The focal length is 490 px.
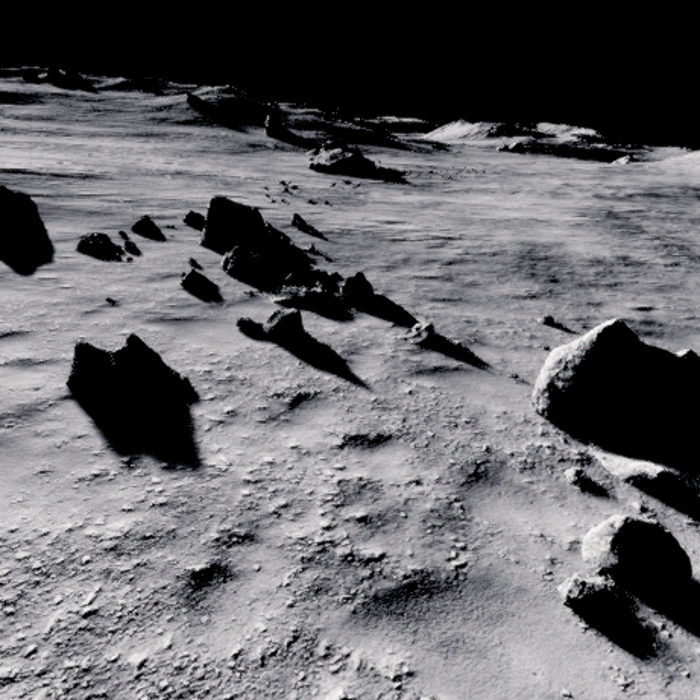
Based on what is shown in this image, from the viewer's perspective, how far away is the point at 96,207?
1682 centimetres

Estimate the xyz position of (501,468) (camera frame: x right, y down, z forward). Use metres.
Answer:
(1.51, 1.19, 4.93)

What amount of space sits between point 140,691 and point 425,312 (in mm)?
8263

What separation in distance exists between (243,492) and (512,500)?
7.83 ft

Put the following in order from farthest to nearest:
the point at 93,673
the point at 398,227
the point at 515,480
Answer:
the point at 398,227 → the point at 515,480 → the point at 93,673

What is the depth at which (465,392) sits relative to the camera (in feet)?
21.3

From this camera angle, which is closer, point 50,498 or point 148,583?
point 148,583

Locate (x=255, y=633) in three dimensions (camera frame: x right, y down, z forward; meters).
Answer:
(-0.54, 1.63, 2.74)

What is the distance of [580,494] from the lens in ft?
15.4

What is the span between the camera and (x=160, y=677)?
2.41 metres

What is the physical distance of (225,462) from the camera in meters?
4.29

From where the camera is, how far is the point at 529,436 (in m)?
5.62

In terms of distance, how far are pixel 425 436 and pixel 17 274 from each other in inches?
326

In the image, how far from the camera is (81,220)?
14.5 meters

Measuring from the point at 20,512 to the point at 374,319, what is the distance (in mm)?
6485

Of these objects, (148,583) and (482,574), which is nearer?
(148,583)

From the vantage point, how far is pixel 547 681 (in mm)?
2779

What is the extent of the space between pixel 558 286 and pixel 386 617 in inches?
473

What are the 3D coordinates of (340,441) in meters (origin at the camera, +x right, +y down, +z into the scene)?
(-0.10, 0.94, 4.97)

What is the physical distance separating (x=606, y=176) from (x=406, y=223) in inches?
1926

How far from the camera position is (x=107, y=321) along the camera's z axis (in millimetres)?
7202

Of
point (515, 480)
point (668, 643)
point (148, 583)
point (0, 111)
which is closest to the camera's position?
point (148, 583)
